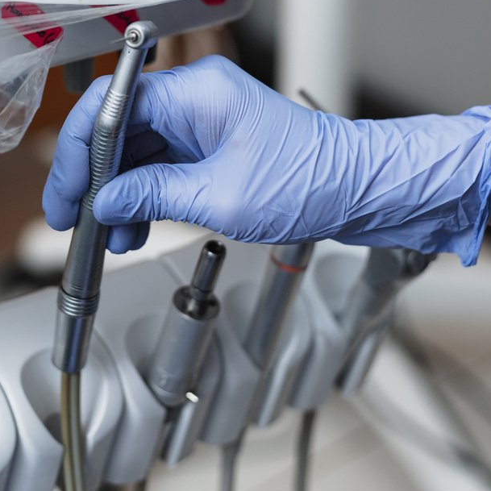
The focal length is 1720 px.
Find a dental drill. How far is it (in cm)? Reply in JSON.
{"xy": [188, 331], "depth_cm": 77.1}
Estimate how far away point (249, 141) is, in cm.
71.4
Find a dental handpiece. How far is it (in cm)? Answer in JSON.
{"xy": [87, 223], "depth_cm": 70.7}
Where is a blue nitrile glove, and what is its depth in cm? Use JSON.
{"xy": [280, 168], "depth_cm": 71.7}
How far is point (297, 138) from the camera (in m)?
0.72
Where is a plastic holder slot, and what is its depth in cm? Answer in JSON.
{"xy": [39, 398], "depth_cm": 77.6}
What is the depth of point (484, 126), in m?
0.76
